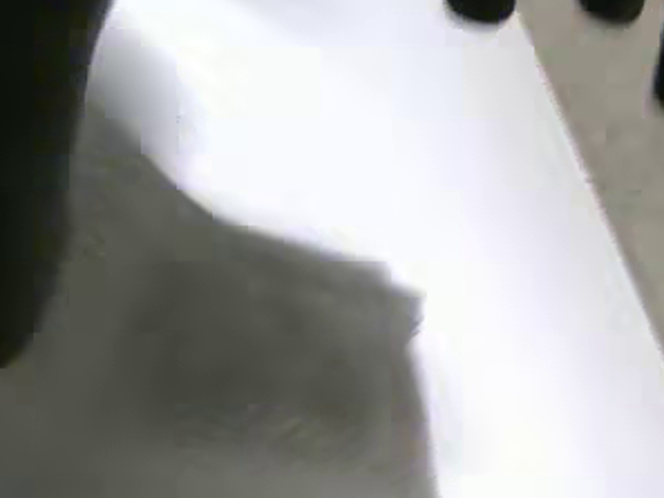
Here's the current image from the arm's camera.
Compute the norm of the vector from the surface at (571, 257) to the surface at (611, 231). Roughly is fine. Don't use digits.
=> Ten centimetres
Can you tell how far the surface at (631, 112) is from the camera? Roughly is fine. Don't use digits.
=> Sixty-six centimetres
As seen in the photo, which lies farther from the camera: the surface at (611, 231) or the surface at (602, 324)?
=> The surface at (611, 231)
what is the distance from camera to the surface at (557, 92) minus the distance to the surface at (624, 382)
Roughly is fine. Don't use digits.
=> Nineteen centimetres
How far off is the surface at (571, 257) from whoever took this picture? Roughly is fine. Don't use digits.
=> Fifty-six centimetres
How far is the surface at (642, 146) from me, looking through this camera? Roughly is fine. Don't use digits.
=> Sixty-four centimetres
